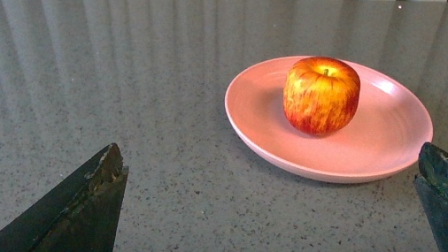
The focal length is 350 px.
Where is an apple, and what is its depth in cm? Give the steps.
Position in the image: (320, 95)
Endpoints: (314, 135), (327, 58)
Size in pixels = sqrt((327 - 314)**2 + (135 - 58)**2) = 78 px
Physical size ~ 7.3 cm
Distance = focal length * physical size / size in pixels = 350 * 7.3 / 78 = 32.8 cm
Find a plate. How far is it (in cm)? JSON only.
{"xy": [387, 145], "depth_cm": 32.4}
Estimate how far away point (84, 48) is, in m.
0.517
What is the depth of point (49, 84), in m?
0.424
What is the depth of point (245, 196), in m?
0.276
